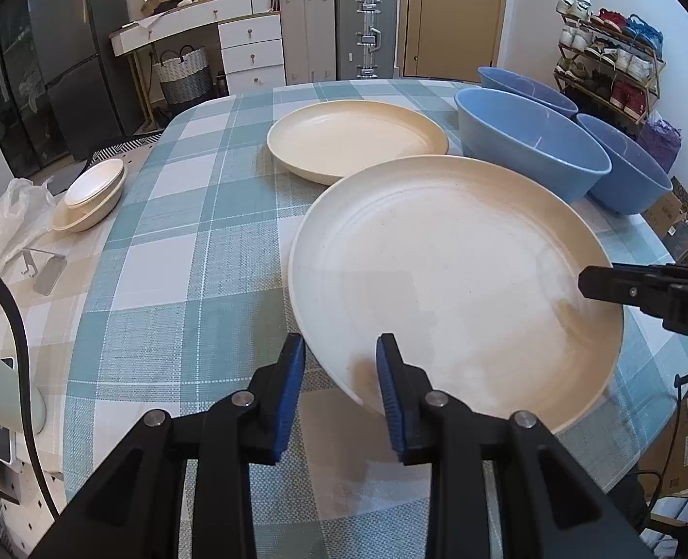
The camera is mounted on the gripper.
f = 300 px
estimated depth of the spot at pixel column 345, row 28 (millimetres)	1515
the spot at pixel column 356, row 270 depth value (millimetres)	194
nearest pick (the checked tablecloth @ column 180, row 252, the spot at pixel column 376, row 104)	checked tablecloth @ column 180, row 252
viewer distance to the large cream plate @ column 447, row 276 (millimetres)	197
